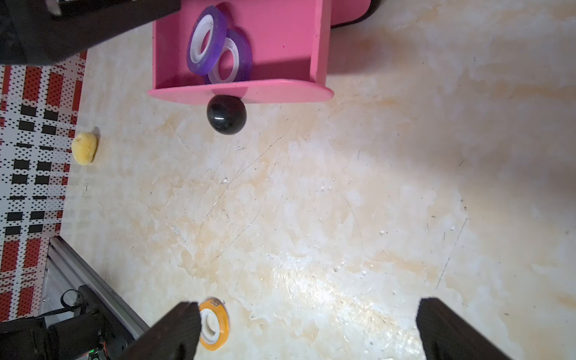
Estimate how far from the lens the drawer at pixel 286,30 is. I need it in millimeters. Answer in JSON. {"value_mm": 185}
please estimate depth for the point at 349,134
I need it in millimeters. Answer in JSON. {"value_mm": 228}
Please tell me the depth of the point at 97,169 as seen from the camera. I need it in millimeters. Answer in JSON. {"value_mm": 513}
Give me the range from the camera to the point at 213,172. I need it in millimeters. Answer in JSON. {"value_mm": 330}
